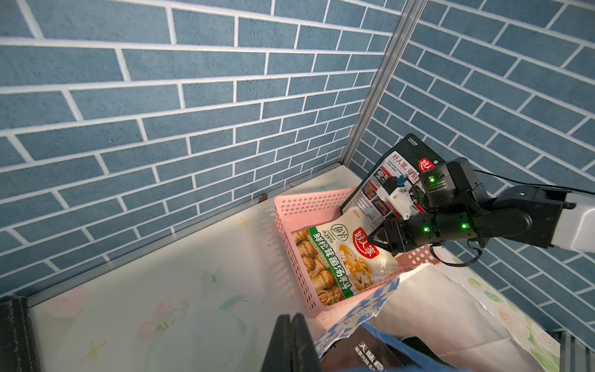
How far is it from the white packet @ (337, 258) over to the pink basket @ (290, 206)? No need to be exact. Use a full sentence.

As the crow flies, the white packet @ (337, 258) to the pink basket @ (290, 206) is 0.16 m.

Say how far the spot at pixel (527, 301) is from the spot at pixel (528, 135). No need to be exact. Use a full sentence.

The Euclidean distance from the spot at pixel (527, 301) to the spot at pixel (528, 135) measures 0.40 m.

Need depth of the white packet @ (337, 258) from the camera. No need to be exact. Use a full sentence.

The estimated depth of the white packet @ (337, 258) from the camera is 0.50 m.

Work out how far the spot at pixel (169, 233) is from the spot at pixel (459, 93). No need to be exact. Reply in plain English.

Straight-line distance, the spot at pixel (169, 233) to the spot at pixel (459, 93): 0.75 m.

